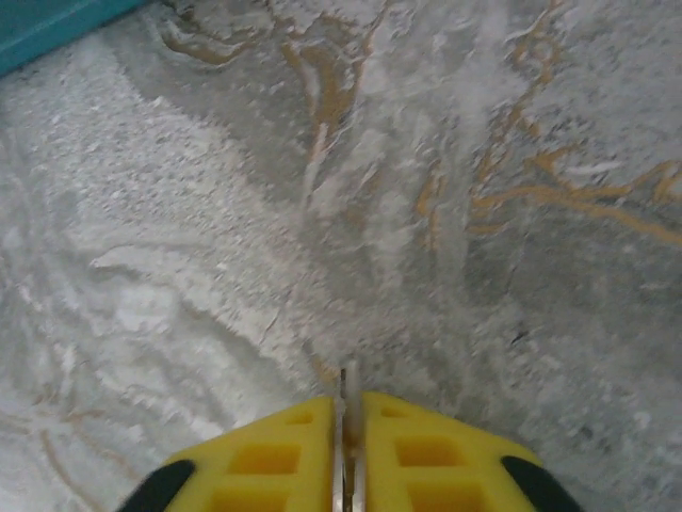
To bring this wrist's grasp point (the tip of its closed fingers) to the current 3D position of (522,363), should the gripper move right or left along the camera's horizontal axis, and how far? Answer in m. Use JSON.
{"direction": "right", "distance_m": 0.038}

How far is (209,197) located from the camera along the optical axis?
120 millimetres

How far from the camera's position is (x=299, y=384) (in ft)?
0.351

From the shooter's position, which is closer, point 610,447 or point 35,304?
point 610,447

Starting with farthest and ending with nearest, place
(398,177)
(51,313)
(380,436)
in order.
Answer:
(51,313)
(398,177)
(380,436)

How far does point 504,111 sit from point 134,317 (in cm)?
11.8

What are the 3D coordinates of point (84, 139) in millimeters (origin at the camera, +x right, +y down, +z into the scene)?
(-88, -40, 141)

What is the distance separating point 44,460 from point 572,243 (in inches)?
6.80

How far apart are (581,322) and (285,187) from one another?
7.7 cm

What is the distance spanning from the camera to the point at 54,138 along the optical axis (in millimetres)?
146

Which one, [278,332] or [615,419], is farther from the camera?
[278,332]

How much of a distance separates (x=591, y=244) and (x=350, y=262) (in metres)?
0.053

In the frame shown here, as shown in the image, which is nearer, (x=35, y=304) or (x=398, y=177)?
(x=398, y=177)

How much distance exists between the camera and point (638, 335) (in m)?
0.081

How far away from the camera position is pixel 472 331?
9.3 cm

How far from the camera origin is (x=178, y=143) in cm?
12.6

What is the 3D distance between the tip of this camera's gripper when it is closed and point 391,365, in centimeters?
1.5

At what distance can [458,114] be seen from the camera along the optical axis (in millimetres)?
97

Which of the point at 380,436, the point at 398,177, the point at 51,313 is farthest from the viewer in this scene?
the point at 51,313

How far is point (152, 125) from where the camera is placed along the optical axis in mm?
130

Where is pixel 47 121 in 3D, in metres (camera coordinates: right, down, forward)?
(-0.106, -0.049, 0.148)

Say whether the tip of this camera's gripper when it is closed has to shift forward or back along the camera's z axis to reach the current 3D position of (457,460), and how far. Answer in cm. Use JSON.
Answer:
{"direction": "back", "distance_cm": 2.5}

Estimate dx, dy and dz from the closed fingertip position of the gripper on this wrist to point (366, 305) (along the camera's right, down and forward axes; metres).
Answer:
(0.005, -0.023, 0.008)

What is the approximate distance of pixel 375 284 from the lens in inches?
3.99

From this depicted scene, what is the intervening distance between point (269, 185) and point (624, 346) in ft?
0.297

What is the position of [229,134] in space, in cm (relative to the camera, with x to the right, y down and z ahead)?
(-3.2, -3.5, 11.9)
